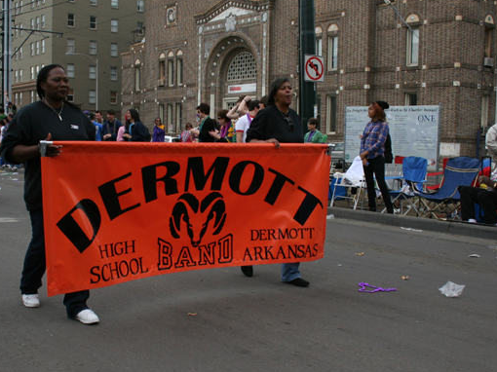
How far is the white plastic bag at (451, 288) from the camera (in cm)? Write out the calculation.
Endpoints: (439, 288), (460, 294)
True span ≈ 21.4 cm
Span in pixels = √((460 − 439)² + (294 − 288)²) = 22 px
Focal length ≈ 600 px
Depth = focal length × true span / span in pixels = 600 × 21.4 / 22 = 583.6 cm
